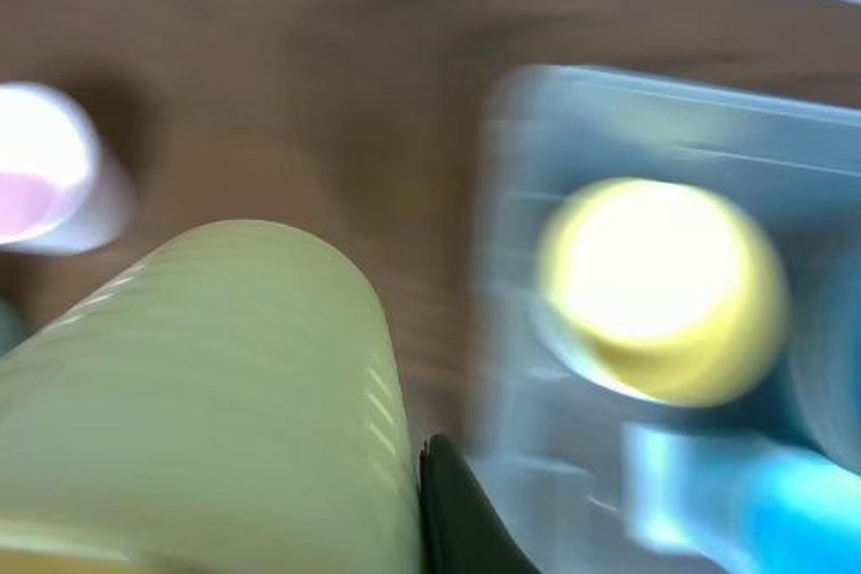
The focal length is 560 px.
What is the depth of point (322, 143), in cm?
37.0
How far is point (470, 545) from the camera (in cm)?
6.6
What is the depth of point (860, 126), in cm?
41.3
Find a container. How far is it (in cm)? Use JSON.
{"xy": [14, 186], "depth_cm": 30.9}
